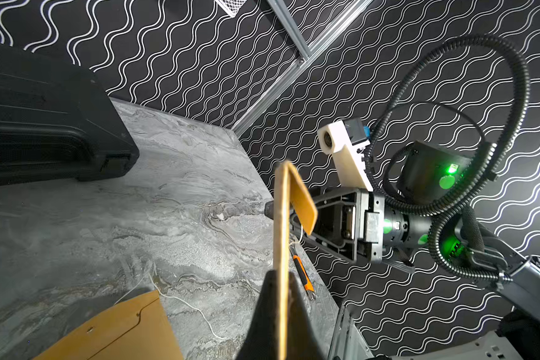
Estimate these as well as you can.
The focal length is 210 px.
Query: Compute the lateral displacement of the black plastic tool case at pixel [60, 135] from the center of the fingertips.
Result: 11.0 inches to the left.
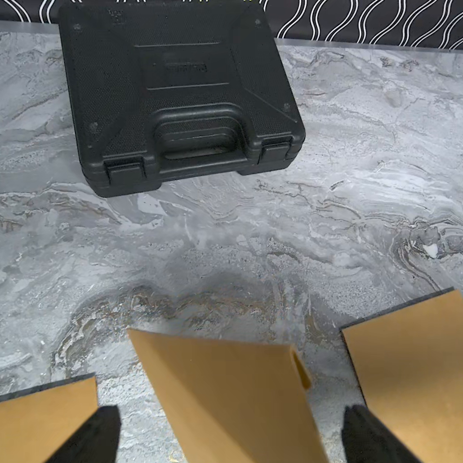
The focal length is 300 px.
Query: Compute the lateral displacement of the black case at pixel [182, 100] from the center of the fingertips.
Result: 2.0 inches to the left.
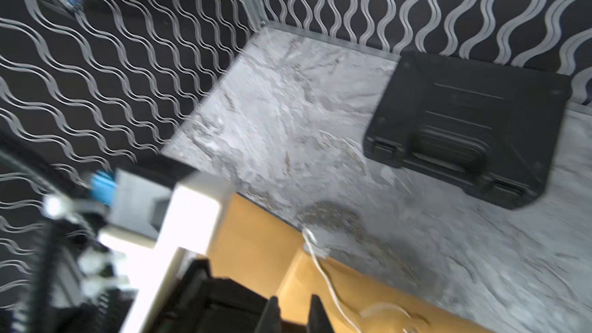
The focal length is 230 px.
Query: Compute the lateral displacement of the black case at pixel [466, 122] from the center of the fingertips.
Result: 9.8 inches to the right.
